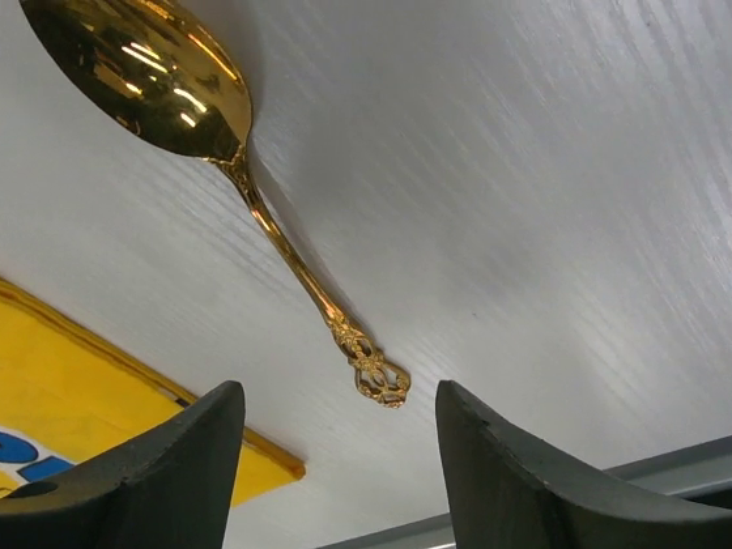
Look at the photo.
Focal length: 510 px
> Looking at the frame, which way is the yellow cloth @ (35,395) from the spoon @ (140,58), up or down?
down
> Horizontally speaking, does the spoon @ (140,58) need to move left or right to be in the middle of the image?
right
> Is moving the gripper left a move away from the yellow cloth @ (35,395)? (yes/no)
No
